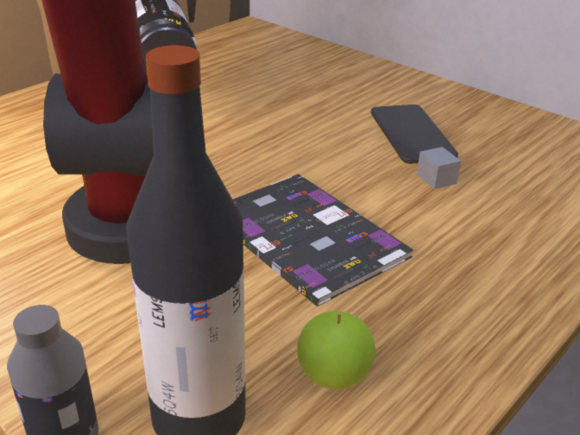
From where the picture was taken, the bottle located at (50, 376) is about 462 mm away.
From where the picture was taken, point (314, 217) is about 770 mm away.
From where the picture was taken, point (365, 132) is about 966 mm away.
